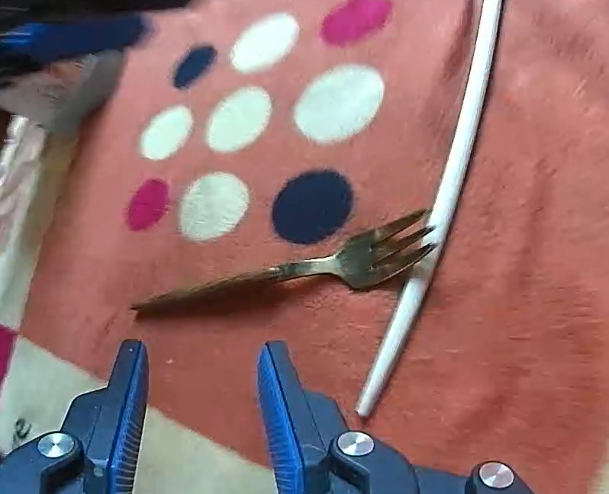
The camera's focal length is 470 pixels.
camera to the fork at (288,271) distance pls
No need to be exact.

That's 0.16m.

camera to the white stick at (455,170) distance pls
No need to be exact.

That's 0.14m.

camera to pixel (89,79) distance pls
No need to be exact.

That's 0.29m.

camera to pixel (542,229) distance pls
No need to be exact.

That's 0.12m.

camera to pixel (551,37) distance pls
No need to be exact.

That's 0.13m.

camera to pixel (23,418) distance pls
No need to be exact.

That's 0.25m.

